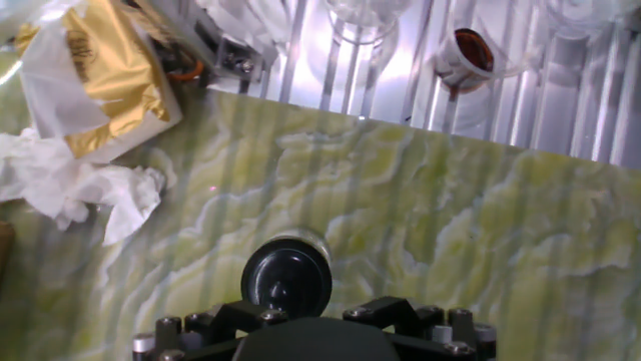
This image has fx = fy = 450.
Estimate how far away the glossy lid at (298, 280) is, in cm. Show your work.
True size ≈ 6.0 cm
Endpoints: (249, 260), (330, 293)
Apparent size = √((330 − 249)² + (293 − 260)²) = 87 px
Distance = focal length × true size / apparent size = 450 × 6.0 / 87 = 31.0 cm
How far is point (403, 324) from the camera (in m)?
0.15
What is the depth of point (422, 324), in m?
0.15
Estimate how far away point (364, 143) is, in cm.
42.7
